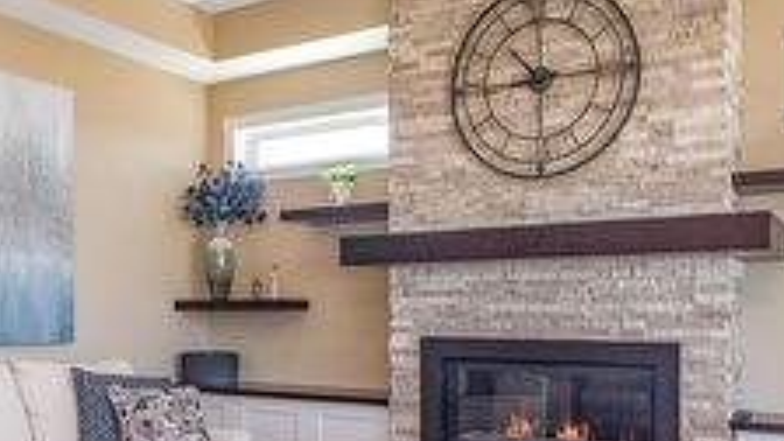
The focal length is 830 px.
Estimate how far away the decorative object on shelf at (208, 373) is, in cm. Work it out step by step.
Edges: (176, 370), (241, 370)
Actual size: about 39.4 cm
Apparent size = 241 - 176 = 65 px
Distance = focal length * actual size / apparent size = 830 * 39.4 / 65 = 503.1 cm
